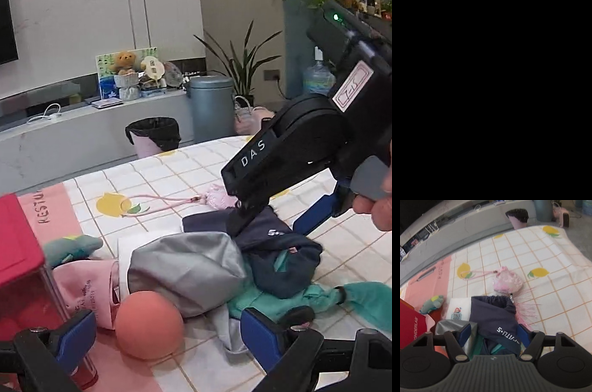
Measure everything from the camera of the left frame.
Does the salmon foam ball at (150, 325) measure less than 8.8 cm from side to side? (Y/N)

Y

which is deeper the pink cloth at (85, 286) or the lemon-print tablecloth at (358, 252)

The lemon-print tablecloth, by depth.

